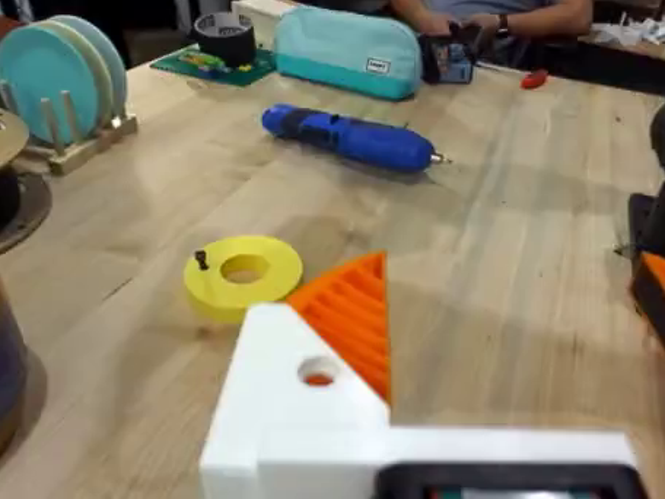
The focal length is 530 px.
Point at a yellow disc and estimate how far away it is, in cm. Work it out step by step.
Pixel: (253, 273)
Opposite edges: (191, 301), (289, 246)
Apparent size = sqrt((289 - 191)^2 + (301 - 246)^2) = 112 px
Actual size ≈ 8.9 cm
Depth = focal length * actual size / apparent size = 530 * 8.9 / 112 = 42.1 cm
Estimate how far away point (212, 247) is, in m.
0.430
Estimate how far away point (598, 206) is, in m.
0.573
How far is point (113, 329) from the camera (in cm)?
37.3
